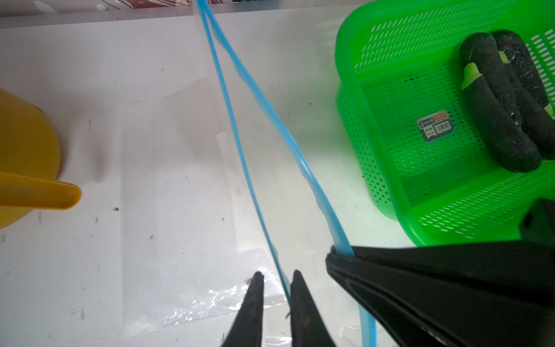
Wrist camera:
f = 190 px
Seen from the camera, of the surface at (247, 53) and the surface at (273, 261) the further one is the surface at (247, 53).
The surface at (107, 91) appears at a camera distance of 0.266 metres.
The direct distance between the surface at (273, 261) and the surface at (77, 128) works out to 0.300 metres.
